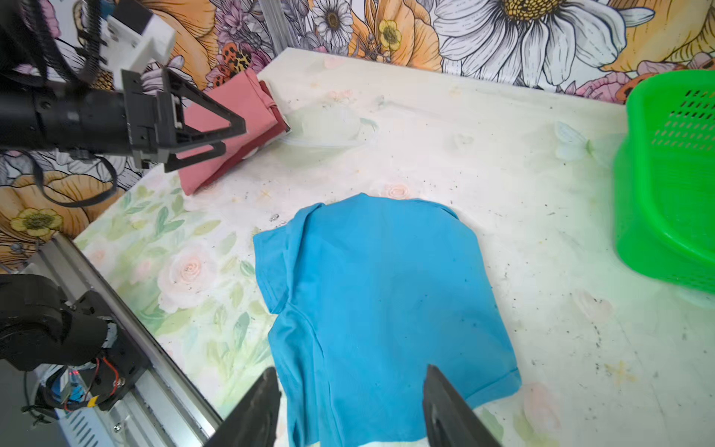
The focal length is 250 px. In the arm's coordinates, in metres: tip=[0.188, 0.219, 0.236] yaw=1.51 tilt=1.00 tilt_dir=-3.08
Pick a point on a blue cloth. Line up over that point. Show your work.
Blue cloth: at (373, 283)
Going straight down, the gripper lands at: (382, 386)
Error right in the picture ≈ -0.003 m
Error up in the picture ≈ 0.105 m
Picture right, in the arm's axes = (cos(yaw), sin(yaw)) = (cos(1.51), sin(1.51)) = (0.061, 0.998)
Picture up, in the arm's axes = (-sin(yaw), cos(yaw)) = (-0.998, 0.061)
Move = error right × picture right + error up × picture up = -0.003 × (0.061, 0.998) + 0.105 × (-0.998, 0.061) = (-0.105, 0.003) m
Target = tip + move = (0.188, 0.219) + (-0.105, 0.003) = (0.083, 0.222) m
Length of the move = √((-0.105)² + 0.003²) = 0.105 m
Lined up already (within 0.02 m)? 0.105 ≥ 0.02, so no
